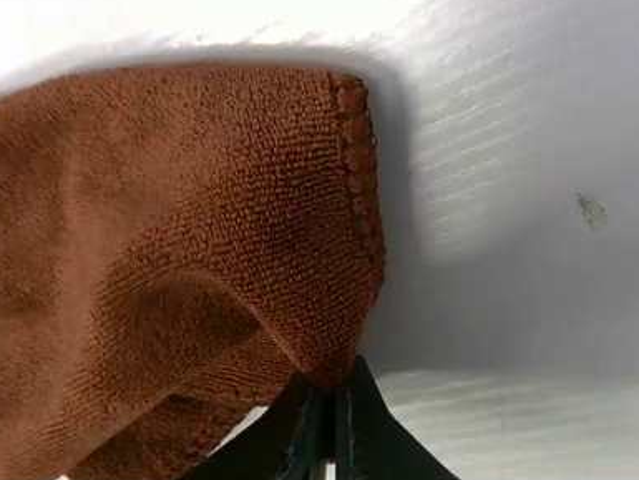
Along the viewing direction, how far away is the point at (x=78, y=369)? Maybe 5.9 inches.
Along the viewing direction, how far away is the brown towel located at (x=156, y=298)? Maybe 5.5 inches.
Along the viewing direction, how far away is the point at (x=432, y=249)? Maybe 5.1 inches.
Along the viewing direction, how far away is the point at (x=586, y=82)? Maybe 4.0 inches.
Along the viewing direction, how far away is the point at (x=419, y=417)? Maybe 6.1 inches.
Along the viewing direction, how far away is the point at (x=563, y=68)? Maybe 4.0 inches.
